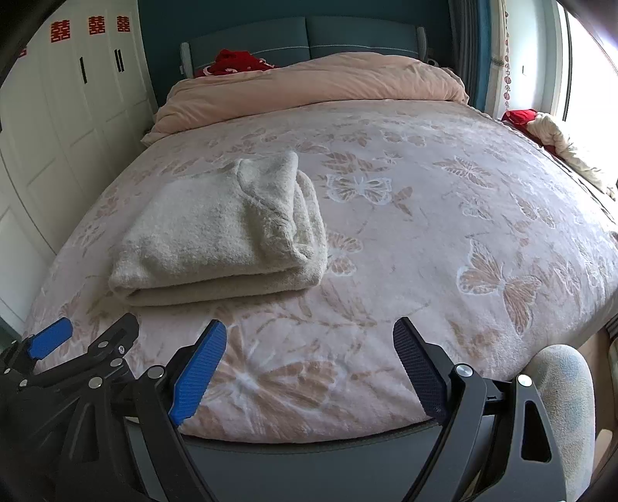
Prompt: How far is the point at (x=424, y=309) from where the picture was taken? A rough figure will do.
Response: 21 cm

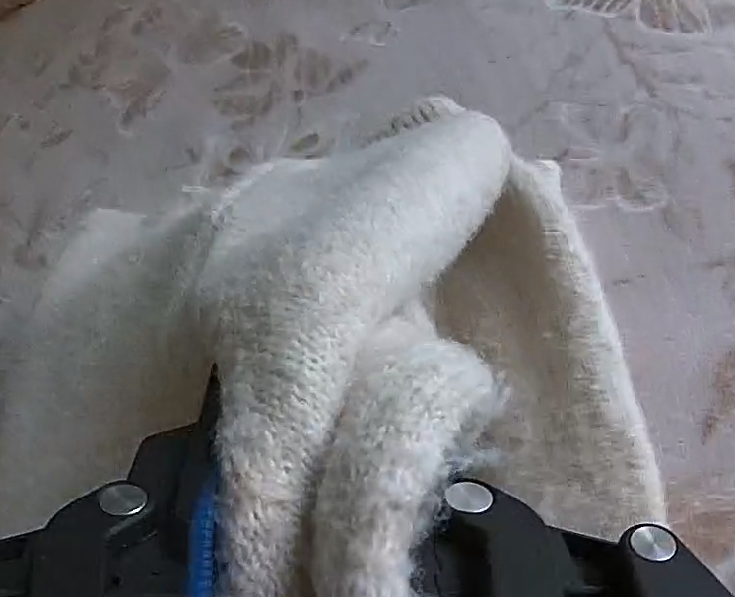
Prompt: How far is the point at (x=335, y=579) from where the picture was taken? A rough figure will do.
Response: 8 cm

